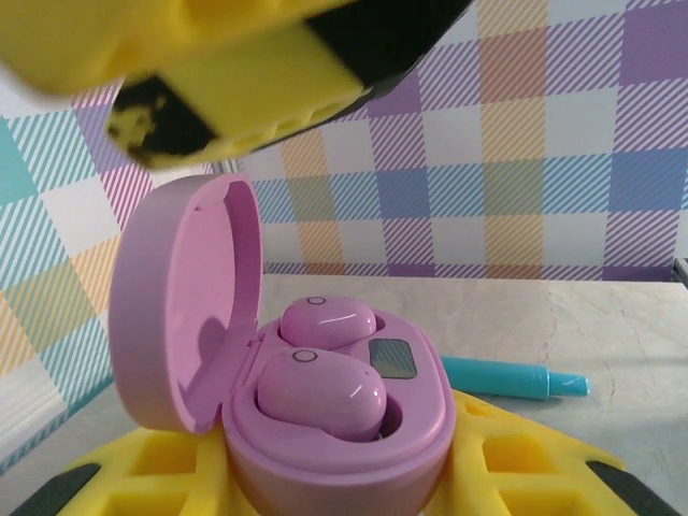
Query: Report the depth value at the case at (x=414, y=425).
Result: Somewhere near 6.3cm.
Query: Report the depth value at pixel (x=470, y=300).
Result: Somewhere near 60.5cm.
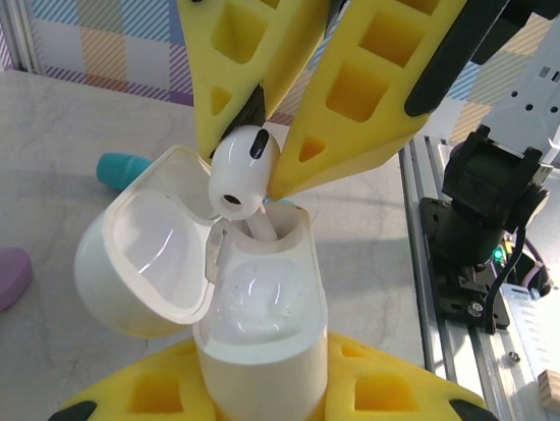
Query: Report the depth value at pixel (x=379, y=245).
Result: Somewhere near 47.0cm.
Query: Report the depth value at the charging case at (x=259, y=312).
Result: Somewhere near 6.2cm.
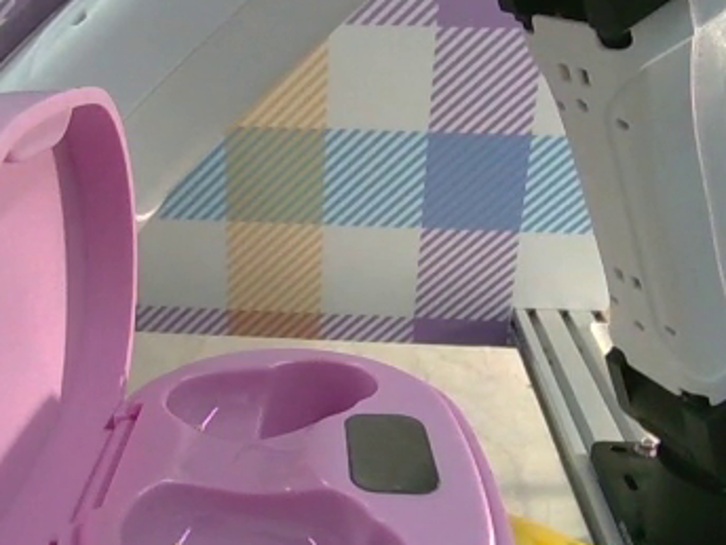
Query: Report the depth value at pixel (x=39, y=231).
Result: Somewhere near 8.5cm.
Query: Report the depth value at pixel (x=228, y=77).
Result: Somewhere near 23.1cm.
